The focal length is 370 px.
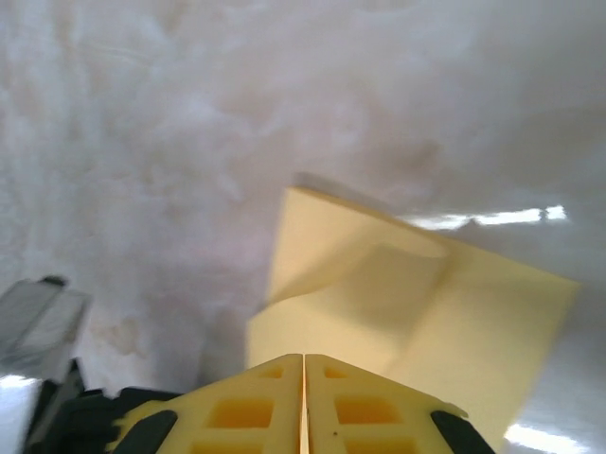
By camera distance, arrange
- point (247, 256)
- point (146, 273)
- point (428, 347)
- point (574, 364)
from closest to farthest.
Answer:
point (574, 364) → point (428, 347) → point (247, 256) → point (146, 273)

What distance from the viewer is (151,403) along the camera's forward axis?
0.526 ft

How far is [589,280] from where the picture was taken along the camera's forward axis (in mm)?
90

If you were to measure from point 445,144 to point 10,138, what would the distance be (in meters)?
0.375

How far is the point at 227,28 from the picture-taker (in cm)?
15.5

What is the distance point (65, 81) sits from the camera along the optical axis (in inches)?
9.84

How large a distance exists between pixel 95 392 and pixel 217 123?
142 millimetres

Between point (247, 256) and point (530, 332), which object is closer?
point (530, 332)

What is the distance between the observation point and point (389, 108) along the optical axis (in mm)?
116

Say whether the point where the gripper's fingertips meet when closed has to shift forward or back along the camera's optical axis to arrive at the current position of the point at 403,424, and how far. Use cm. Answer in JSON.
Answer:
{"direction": "back", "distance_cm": 3.3}

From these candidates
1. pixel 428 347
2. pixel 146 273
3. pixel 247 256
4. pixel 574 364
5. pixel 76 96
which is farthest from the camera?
pixel 76 96

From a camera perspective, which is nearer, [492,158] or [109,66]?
[492,158]

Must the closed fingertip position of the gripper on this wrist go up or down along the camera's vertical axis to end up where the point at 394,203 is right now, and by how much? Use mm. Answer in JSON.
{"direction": "up", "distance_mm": 44}

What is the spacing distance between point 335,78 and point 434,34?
0.034m

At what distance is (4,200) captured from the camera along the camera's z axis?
0.355 meters

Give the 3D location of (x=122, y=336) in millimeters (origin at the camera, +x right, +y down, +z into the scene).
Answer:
(-117, 68, 240)

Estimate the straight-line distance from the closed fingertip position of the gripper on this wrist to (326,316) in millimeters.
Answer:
47

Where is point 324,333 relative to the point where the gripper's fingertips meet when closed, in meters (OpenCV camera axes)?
(0.007, 0.003, 0.048)

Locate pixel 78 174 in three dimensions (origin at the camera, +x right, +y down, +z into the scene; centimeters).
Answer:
(-15.4, -3.9, 25.3)

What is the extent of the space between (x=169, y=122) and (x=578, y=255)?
175 mm

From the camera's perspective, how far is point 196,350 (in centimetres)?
19.2

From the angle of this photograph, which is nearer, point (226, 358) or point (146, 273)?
point (226, 358)

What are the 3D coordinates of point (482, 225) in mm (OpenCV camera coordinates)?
(50, -2, 104)

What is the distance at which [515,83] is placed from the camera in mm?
95

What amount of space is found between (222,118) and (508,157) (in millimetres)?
114

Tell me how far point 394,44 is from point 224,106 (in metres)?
0.078

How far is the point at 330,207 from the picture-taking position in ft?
0.437
